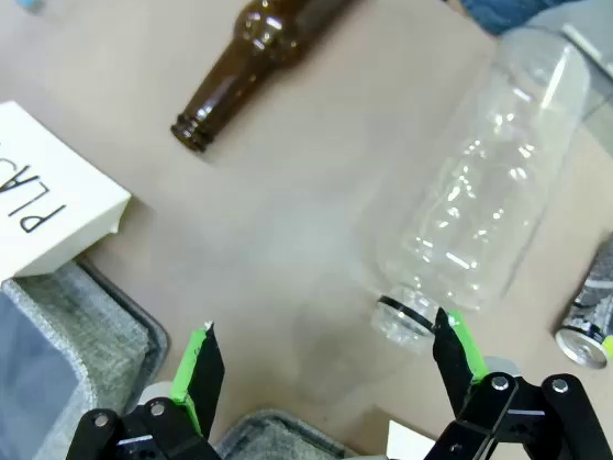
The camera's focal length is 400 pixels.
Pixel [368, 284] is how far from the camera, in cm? 25.5 cm
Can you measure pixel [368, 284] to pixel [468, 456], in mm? 186 mm
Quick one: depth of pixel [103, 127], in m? 0.247 m
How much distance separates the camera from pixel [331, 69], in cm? 26.9 cm
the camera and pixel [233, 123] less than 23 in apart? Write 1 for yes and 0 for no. 1
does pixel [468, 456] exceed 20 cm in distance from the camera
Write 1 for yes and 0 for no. 0
